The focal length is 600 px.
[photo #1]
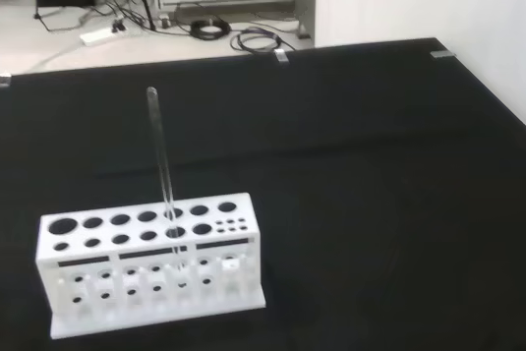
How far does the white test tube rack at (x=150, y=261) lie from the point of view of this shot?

About 0.644 m

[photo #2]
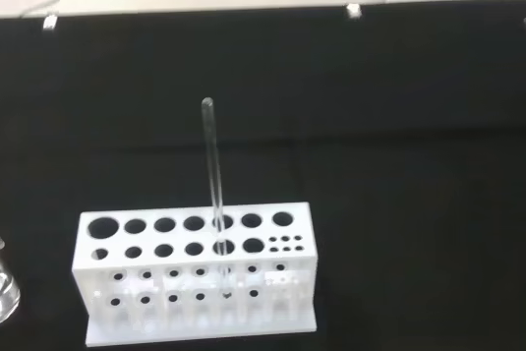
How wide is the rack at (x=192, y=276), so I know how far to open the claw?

About 0.132 m

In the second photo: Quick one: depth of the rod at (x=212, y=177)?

About 0.522 m

